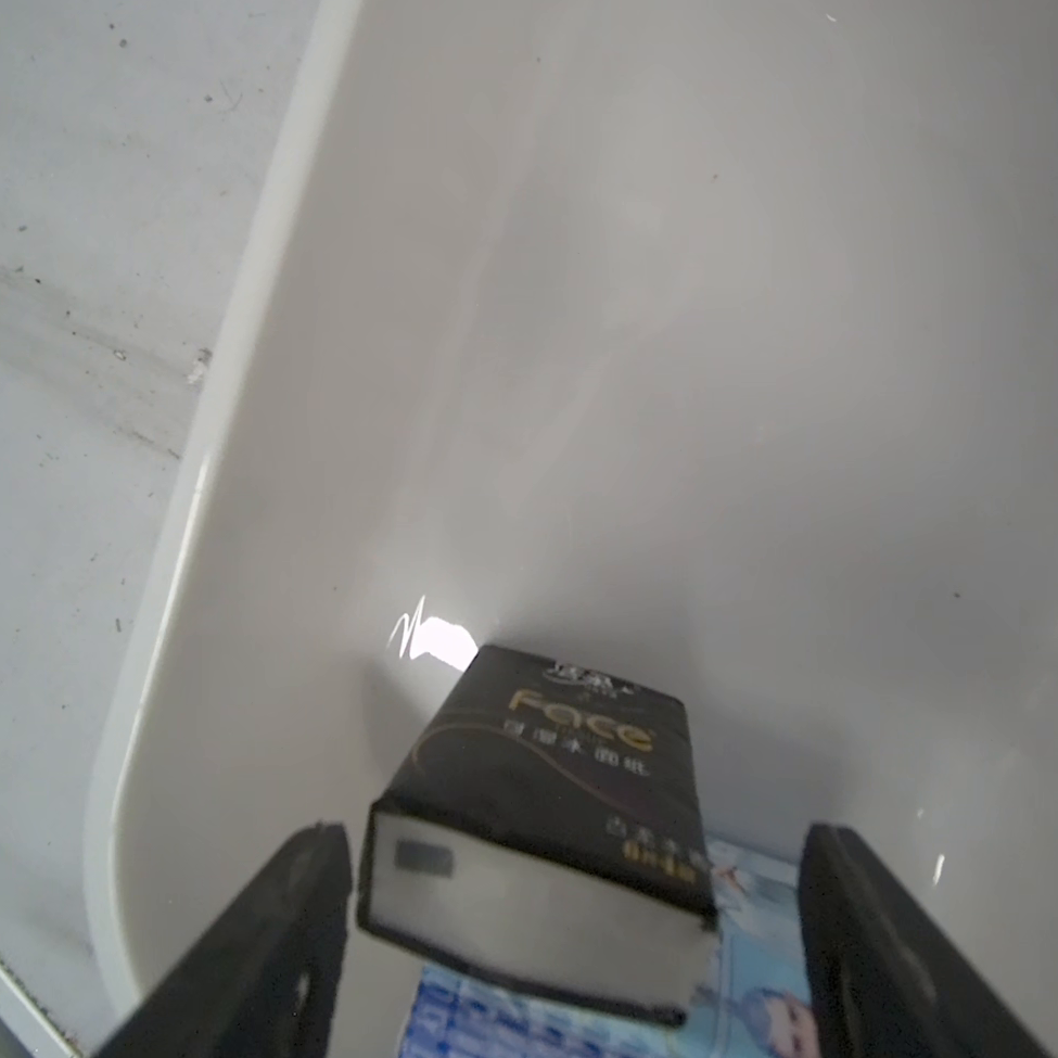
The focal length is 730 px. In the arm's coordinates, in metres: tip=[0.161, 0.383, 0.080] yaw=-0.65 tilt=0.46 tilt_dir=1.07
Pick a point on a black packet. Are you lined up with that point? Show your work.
Black packet: at (551, 781)
Spot straight below the gripper: (580, 868)
Gap right in the image ≈ -0.005 m
Gap up in the image ≈ 0.005 m
Image right, in the arm's axes = (cos(yaw), sin(yaw)) = (cos(-0.65), sin(-0.65)) = (0.796, -0.605)
Image up, in the arm's axes = (-sin(yaw), cos(yaw)) = (0.605, 0.796)
Move = gap right × image right + gap up × image up = -0.005 × (0.796, -0.605) + 0.005 × (0.605, 0.796) = (-0.001, 0.007) m
Goal = tip + move = (0.161, 0.383) + (-0.001, 0.007) = (0.160, 0.390) m
Distance to move = √((-0.001)² + 0.007²) = 0.007 m
Lined up (within 0.02 m)? 0.007 < 0.02, so yes
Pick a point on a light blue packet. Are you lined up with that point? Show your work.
Light blue packet: at (576, 1042)
Spot straight below the gripper: (580, 868)
Gap right in the image ≈ -0.001 m
Gap up in the image ≈ -0.032 m
Image right, in the arm's axes = (cos(yaw), sin(yaw)) = (cos(-0.65), sin(-0.65)) = (0.796, -0.605)
Image up, in the arm's axes = (-sin(yaw), cos(yaw)) = (0.605, 0.796)
Move = gap right × image right + gap up × image up = -0.001 × (0.796, -0.605) + (-0.032) × (0.605, 0.796) = (-0.020, -0.025) m
Goal = tip + move = (0.161, 0.383) + (-0.020, -0.025) = (0.141, 0.358) m
Distance to move = √((-0.020)² + (-0.025)²) = 0.032 m
Lined up (within 0.02 m)? 0.032 ≥ 0.02, so no
